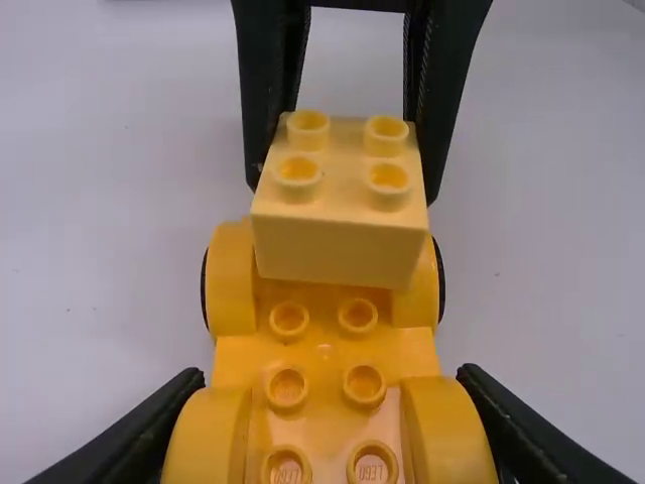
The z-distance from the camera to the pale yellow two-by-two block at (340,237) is 7.5 centimeters.
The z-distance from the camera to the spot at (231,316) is 9.3 centimeters.
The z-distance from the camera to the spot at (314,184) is 7.4 centimeters.
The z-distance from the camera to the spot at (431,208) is 15.5 centimeters.
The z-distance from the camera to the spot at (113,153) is 18.1 centimeters.
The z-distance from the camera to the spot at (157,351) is 11.4 centimeters.
